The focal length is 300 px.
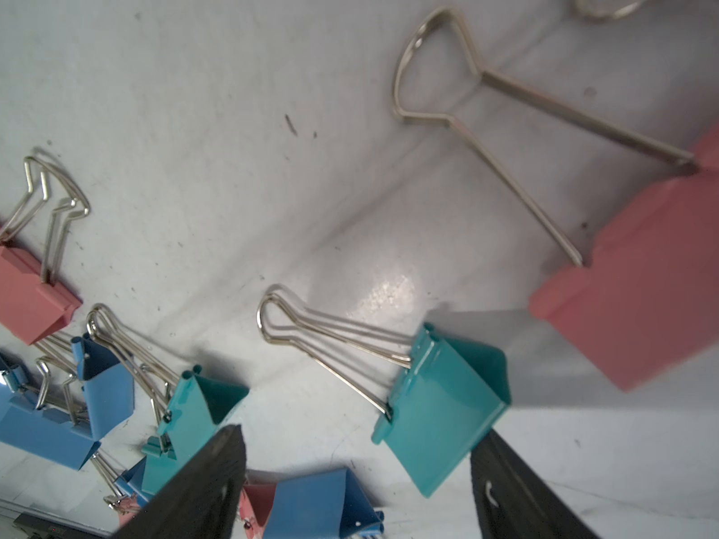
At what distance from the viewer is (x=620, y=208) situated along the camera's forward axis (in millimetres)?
63

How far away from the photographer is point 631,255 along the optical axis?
58 millimetres

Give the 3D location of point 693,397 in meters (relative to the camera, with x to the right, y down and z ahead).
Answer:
(0.084, 0.030, 0.077)

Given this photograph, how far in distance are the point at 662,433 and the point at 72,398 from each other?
0.273 meters

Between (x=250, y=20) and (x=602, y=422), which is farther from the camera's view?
(x=602, y=422)

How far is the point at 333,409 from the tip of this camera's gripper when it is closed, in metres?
0.024

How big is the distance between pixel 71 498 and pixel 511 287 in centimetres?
41.5

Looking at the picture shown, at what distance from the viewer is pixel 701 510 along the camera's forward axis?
0.091m

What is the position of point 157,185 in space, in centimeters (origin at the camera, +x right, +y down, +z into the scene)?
(-6.3, -2.4, 9.3)

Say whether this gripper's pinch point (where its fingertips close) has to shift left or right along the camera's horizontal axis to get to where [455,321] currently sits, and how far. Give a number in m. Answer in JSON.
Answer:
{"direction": "right", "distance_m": 0.027}

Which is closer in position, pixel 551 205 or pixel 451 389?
pixel 551 205

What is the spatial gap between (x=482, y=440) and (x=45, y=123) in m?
0.162

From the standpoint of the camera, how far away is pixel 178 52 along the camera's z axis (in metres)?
0.073

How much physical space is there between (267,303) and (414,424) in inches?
2.39

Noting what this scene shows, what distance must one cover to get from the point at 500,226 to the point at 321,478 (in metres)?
0.129

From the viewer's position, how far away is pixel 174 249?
0.103m

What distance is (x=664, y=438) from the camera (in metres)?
0.084

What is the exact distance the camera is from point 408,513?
0.134 metres

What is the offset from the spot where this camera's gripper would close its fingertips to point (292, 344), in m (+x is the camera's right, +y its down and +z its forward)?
(-0.023, -0.026, 0.010)

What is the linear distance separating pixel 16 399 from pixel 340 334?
21.6cm

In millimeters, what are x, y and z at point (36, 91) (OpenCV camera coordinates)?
(-97, -50, 89)

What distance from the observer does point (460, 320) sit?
3.32 inches

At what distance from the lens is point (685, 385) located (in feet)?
0.249

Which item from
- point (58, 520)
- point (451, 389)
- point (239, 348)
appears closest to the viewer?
point (451, 389)

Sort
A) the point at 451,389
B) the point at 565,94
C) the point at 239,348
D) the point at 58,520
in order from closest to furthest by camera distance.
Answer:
the point at 565,94, the point at 451,389, the point at 239,348, the point at 58,520

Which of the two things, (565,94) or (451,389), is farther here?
(451,389)

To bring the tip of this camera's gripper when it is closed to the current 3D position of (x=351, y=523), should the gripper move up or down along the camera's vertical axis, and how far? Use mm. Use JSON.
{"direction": "down", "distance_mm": 50}
